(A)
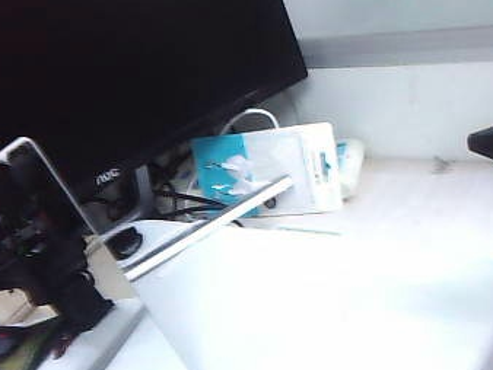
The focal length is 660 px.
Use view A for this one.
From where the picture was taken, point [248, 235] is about 67.3 centimetres away.
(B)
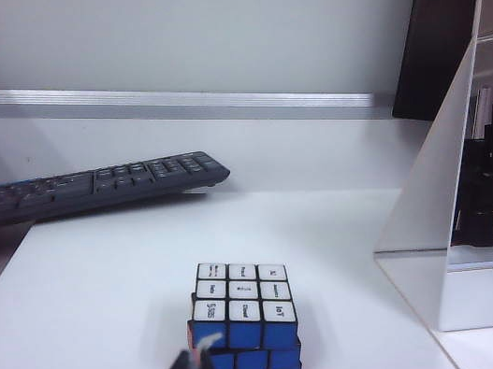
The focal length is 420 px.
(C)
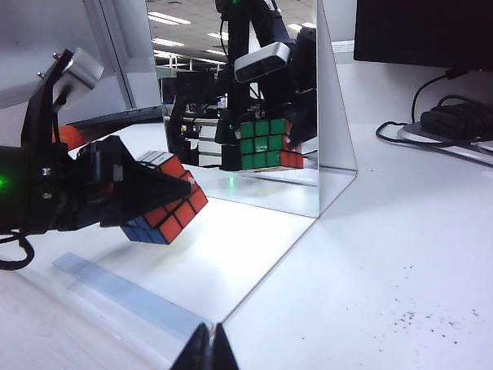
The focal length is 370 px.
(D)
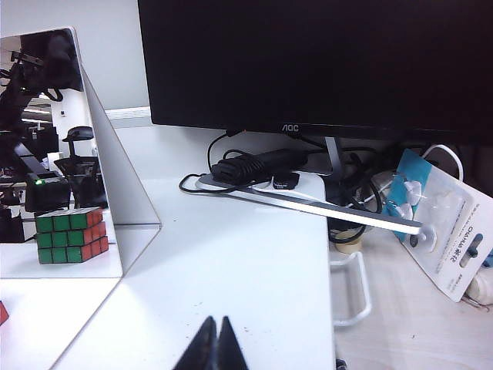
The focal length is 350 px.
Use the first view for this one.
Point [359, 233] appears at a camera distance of 70.9 centimetres.
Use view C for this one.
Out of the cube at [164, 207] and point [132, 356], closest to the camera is point [132, 356].
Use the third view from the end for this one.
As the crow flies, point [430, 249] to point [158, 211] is 28.1 centimetres.
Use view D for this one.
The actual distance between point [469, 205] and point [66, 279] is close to 40.0 centimetres.
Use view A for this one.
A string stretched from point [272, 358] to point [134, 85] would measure 32.4 centimetres.
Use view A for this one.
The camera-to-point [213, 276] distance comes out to 63.3 centimetres.
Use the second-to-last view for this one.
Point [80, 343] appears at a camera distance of 25.6 centimetres.
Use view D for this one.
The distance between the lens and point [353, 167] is 52.2 centimetres.
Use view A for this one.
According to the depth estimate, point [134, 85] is 69.1 centimetres from the camera.
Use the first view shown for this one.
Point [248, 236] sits 67.1 centimetres from the camera.
